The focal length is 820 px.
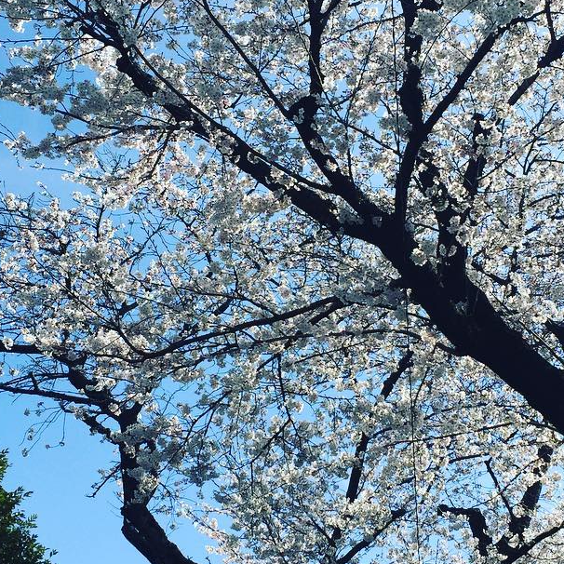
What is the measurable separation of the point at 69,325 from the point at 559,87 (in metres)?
6.54

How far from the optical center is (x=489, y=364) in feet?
24.3

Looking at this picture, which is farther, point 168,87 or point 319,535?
point 319,535

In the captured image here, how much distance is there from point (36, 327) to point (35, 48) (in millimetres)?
4216

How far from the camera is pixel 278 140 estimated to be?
26.5 ft

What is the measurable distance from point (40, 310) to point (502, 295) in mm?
5950

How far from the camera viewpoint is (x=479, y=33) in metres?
6.56

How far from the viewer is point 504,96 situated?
8.62 m

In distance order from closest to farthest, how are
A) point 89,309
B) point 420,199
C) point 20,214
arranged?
point 420,199, point 89,309, point 20,214

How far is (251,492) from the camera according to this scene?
8.59m

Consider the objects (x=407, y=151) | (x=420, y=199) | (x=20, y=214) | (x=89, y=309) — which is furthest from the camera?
(x=20, y=214)

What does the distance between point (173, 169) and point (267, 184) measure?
2.77m

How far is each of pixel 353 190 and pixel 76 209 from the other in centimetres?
563

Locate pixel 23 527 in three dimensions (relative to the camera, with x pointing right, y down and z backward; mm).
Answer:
(-5326, 5062, -17152)

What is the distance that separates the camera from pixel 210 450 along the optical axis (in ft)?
27.2

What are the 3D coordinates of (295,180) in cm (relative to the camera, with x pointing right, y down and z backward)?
(13, -98, -781)

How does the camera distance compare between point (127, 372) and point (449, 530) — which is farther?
point (449, 530)

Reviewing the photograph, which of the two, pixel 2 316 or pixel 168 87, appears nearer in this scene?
pixel 168 87

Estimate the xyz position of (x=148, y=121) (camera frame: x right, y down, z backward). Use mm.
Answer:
(-1345, -1621, -8268)

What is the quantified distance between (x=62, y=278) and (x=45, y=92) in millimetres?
3055

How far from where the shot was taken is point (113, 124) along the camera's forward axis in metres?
8.00

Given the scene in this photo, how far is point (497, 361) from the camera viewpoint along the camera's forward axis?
7.35 m

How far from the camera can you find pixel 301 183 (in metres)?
7.91
